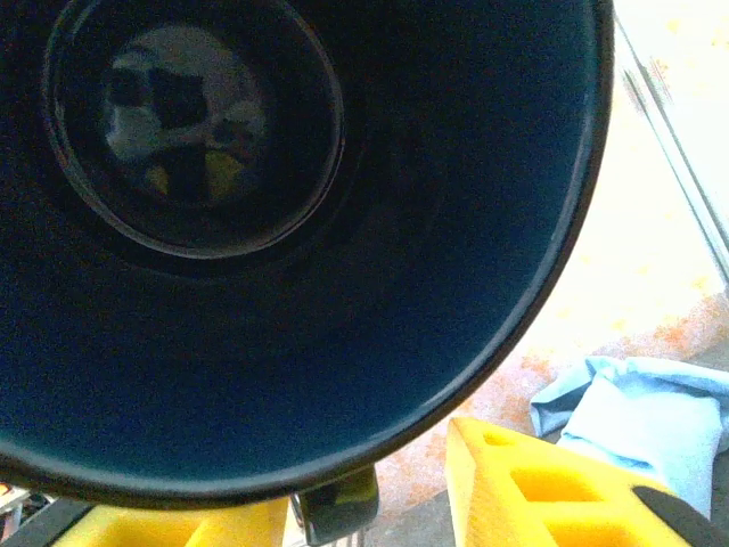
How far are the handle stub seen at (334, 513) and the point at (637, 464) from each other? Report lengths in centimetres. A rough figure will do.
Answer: Roughly 46 centimetres in a straight line.
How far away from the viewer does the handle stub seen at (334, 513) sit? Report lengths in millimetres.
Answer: About 81 millimetres.
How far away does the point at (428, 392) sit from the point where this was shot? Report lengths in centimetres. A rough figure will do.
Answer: That's 7 centimetres.
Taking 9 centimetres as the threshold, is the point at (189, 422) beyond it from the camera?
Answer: no
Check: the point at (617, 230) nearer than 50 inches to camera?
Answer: yes
